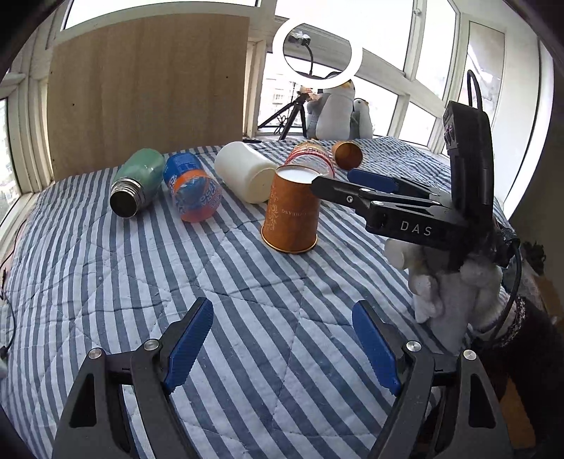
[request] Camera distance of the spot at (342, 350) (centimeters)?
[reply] 16.3 cm.
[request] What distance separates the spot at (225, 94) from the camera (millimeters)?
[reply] 449 mm.
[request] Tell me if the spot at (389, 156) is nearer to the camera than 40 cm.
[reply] Nope.
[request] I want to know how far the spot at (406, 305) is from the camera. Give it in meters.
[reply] 0.205 m.
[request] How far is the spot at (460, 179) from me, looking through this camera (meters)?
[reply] 0.103 m.
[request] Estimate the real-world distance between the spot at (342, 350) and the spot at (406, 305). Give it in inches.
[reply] 3.9 in.
